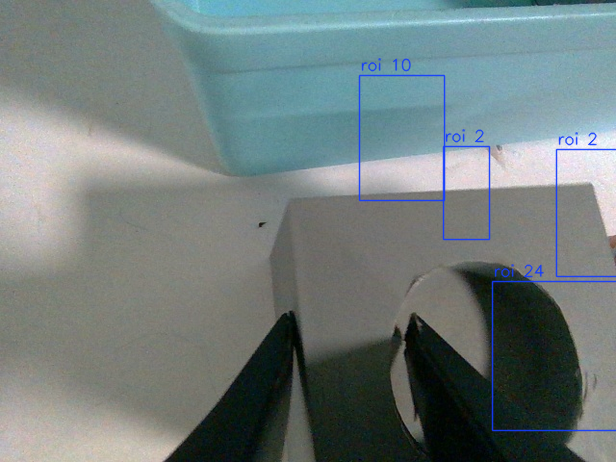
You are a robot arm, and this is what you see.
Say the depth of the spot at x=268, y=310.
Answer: 16.4 cm.
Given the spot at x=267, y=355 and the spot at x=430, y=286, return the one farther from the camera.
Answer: The spot at x=430, y=286.
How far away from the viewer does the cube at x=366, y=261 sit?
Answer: 9.1 cm.
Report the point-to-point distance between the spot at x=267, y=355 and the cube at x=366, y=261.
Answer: 3.1 cm.
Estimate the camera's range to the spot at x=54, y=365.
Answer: 14.8 cm.
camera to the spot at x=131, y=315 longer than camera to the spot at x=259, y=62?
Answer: Yep.
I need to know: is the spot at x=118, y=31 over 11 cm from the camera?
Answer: Yep.
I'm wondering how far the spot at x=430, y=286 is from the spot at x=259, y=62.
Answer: 7.3 cm.
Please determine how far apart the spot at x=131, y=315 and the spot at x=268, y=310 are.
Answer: 5.6 cm.
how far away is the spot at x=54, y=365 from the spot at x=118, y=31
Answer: 15.4 cm.
